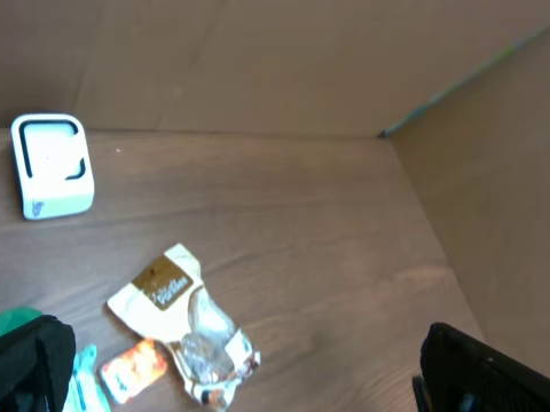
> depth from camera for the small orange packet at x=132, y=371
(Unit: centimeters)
47.6 centimeters.
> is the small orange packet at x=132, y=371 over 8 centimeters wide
Nope.
